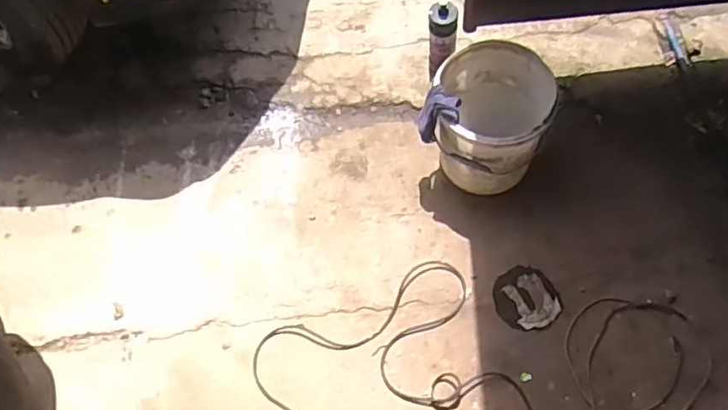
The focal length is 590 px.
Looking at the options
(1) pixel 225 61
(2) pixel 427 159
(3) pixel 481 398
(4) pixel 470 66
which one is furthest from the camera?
(1) pixel 225 61

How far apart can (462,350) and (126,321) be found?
2.853ft

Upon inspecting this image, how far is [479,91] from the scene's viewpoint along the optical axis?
1.600 meters

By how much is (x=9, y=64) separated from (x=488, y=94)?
1444 millimetres

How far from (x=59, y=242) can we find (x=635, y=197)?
1.597 metres

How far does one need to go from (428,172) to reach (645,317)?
2.254 ft

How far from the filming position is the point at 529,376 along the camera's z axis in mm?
1401

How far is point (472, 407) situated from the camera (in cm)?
138.2

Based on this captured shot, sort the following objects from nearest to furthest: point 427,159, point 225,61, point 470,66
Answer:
point 470,66, point 427,159, point 225,61

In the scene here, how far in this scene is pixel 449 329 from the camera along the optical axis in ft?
4.802

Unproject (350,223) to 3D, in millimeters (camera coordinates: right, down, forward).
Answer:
(-34, 50, 1624)

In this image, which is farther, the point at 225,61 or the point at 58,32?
the point at 225,61

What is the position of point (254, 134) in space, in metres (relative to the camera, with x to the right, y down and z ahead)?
(-0.323, -0.210, 1.810)

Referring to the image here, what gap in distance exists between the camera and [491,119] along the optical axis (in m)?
1.617

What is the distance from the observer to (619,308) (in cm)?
144.5

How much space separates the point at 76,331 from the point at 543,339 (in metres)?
1.193

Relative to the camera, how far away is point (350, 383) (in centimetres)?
143.8

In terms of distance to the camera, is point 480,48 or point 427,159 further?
point 427,159

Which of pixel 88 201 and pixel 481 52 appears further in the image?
pixel 88 201

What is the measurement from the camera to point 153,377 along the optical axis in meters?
1.498

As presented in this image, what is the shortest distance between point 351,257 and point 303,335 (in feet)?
0.786

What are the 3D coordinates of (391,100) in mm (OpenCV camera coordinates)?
(85, -313, 1791)

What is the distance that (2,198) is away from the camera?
1766 mm
